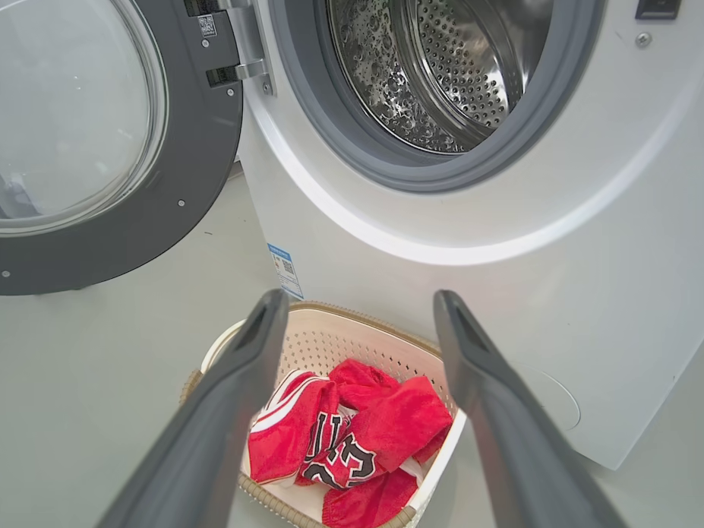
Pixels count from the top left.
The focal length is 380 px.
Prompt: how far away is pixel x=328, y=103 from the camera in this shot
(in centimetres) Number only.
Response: 43.7

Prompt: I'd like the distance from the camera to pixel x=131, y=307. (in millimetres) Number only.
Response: 881

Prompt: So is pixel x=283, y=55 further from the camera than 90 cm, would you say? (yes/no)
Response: No.

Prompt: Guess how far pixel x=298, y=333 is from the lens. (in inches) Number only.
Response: 21.4

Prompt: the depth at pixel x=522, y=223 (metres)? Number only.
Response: 0.361

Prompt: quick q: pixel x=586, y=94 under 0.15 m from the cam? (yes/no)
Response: No.

